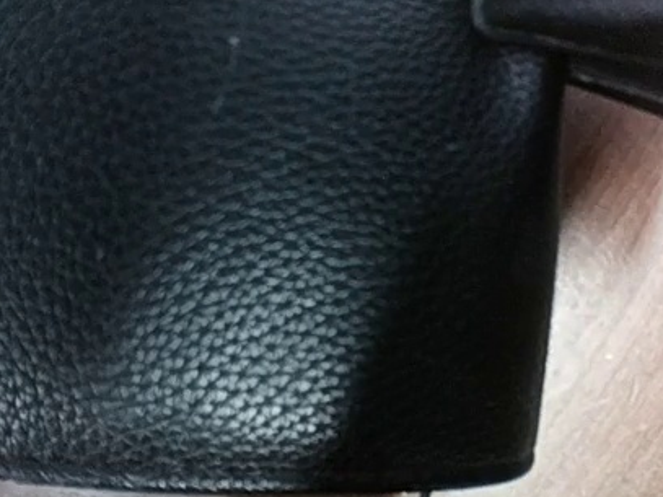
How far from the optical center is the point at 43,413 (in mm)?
75

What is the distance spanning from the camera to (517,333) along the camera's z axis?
0.280ft

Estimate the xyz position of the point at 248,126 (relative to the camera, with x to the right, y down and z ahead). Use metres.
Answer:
(-0.013, -0.018, 0.081)

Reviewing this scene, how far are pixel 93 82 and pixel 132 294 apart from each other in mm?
33

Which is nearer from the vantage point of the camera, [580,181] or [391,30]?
[391,30]

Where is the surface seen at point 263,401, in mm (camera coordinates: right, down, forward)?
(-11, 23, 80)

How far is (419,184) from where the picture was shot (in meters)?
0.084

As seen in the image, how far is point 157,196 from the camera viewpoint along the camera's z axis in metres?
0.079

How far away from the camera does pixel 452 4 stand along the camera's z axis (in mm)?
86

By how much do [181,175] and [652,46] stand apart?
0.222ft

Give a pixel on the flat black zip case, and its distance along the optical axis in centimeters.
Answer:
[227, 165], 8.0 centimeters

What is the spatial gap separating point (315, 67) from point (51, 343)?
5.8 cm

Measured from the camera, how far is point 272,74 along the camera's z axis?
0.081m

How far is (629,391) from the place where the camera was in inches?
4.43

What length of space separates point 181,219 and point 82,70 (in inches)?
1.12

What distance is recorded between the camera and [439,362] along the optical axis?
8.3 cm

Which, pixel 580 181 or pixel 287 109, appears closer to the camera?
pixel 287 109
